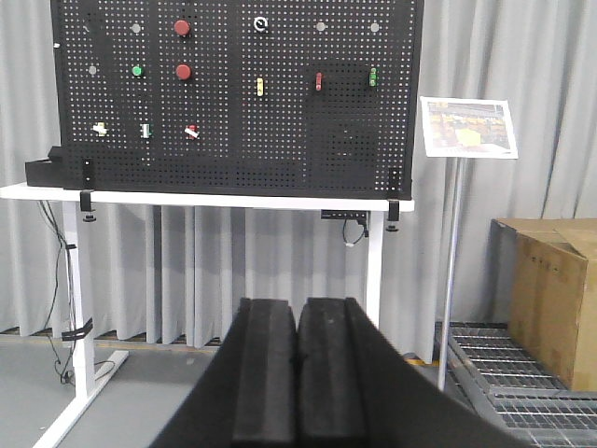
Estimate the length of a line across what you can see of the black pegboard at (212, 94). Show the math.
Real span ≈ 99.4 cm
Opposite edges: (57, 90), (416, 100)
Apparent span = √((416 - 57)² + (100 - 90)²) = 359 px
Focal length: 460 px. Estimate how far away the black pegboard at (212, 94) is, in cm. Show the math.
Depth = focal length × real span / apparent span = 460 × 99.4 / 359 = 127.4 cm
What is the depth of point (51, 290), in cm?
218.5
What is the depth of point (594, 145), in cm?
203.0
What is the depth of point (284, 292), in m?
2.086
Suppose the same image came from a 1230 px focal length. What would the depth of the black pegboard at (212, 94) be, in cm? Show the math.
Depth = focal length × real span / apparent span = 1230 × 99.4 / 359 = 340.6 cm
